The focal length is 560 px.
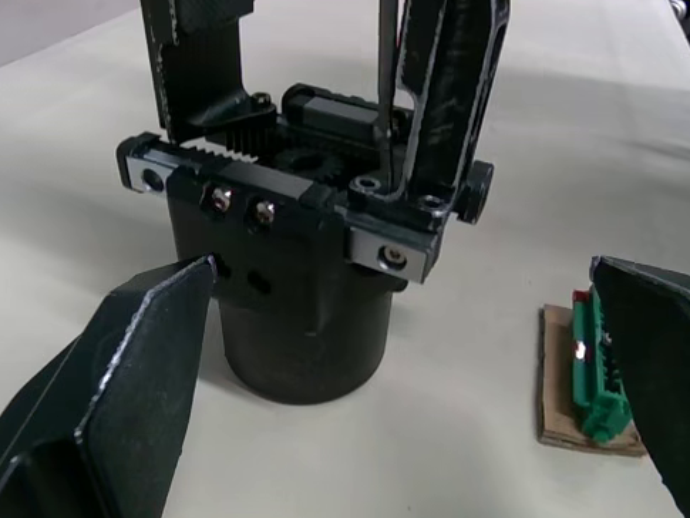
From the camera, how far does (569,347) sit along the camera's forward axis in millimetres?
160

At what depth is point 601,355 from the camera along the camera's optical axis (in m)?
0.144

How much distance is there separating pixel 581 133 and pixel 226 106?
0.206 metres

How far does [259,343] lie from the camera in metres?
0.133

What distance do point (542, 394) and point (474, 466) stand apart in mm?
28

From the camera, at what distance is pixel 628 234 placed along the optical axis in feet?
0.693

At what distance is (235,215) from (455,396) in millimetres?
82

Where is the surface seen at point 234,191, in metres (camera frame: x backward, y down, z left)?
(-0.107, -0.013, 0.022)

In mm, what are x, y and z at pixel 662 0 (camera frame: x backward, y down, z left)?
(-472, -232, -284)

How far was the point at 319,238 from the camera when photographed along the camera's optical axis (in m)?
0.101

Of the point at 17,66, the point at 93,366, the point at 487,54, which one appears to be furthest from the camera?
the point at 17,66

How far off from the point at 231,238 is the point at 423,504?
2.94 inches

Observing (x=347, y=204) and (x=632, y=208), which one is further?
(x=632, y=208)

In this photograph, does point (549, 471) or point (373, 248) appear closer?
point (373, 248)

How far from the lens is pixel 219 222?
0.110 m

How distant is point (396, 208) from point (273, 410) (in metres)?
0.070

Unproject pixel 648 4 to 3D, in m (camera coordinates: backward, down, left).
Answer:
(-0.459, -0.221, -0.264)

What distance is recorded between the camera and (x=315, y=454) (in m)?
0.137

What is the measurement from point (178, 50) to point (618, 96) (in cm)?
28.1

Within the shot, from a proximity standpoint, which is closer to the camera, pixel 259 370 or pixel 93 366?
pixel 93 366

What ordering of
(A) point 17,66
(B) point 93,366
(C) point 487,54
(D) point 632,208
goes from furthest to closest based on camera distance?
(A) point 17,66 > (D) point 632,208 > (C) point 487,54 > (B) point 93,366

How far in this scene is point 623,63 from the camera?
1.151 ft

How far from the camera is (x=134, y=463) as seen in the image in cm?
6.9
